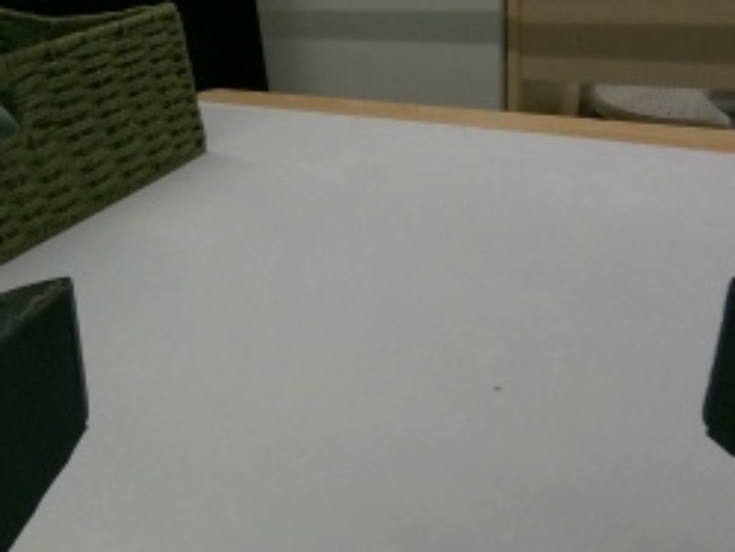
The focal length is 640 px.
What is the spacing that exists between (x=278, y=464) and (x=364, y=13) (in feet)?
5.34

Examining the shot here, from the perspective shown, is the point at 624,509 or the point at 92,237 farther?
the point at 92,237

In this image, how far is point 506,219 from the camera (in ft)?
1.25

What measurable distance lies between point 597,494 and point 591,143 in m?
0.31

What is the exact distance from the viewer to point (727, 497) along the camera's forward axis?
8.32 inches

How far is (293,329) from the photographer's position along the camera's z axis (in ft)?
1.01

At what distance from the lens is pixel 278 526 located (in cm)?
21.5

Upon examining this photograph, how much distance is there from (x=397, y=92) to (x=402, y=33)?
158mm

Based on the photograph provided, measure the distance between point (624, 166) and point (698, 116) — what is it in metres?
1.56

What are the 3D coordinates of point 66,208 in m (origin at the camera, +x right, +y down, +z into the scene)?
(-0.207, -0.047, 0.428)

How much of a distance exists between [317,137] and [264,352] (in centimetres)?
27.9

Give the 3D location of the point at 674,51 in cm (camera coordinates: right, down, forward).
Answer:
(66.8, -49.1, 141.5)

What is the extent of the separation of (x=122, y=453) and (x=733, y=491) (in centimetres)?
21.7

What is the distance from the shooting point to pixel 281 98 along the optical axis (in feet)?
2.25

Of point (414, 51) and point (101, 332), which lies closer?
point (101, 332)

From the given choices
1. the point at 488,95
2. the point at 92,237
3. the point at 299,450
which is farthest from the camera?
the point at 488,95

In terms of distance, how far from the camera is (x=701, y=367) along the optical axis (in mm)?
262

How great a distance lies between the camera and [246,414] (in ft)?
0.86

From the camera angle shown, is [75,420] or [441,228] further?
[441,228]

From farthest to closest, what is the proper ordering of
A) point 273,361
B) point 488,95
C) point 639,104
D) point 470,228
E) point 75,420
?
point 639,104 > point 488,95 > point 470,228 > point 273,361 > point 75,420

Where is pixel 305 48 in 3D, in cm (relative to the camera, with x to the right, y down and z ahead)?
(-17.8, -64.9, 180.2)

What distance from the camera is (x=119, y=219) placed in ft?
1.43

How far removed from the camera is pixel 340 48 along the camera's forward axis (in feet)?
5.75
